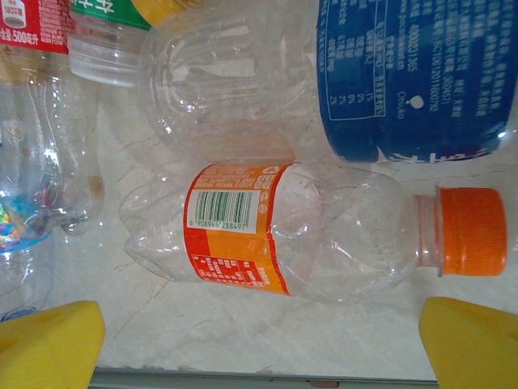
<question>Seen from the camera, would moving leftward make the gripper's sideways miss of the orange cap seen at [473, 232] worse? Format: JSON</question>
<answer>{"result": "yes"}</answer>
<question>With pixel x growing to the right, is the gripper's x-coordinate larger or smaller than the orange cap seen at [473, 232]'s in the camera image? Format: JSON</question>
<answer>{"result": "smaller"}</answer>
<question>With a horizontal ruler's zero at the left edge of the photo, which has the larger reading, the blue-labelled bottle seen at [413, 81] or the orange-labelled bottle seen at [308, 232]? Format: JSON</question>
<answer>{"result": "the blue-labelled bottle"}</answer>
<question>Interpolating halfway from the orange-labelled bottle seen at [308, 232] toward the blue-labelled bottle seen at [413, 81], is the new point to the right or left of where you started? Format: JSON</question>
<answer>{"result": "right"}</answer>
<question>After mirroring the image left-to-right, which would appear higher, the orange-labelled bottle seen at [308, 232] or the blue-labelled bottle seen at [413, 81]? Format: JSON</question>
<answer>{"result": "the blue-labelled bottle"}</answer>
